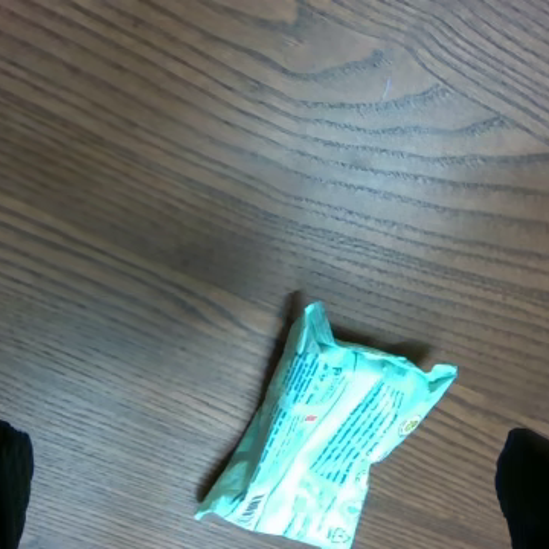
How far does the hand need to go straight ahead to be even with the teal foil packet near (351, 397)? 0.098 m
how much do we shift the wrist sideways to center the fingers on the teal foil packet near (351, 397) Right: 0.040 m
